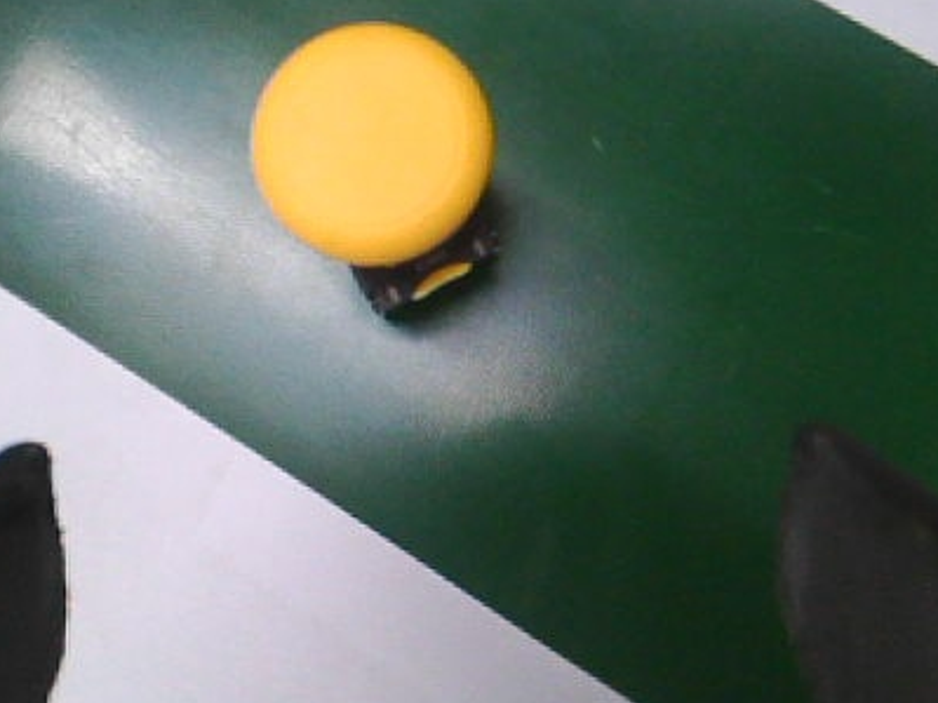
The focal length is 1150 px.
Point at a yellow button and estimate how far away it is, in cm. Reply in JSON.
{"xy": [372, 139], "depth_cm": 17.5}
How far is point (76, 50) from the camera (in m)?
0.261
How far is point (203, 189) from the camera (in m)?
0.254
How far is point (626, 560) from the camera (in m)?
0.236
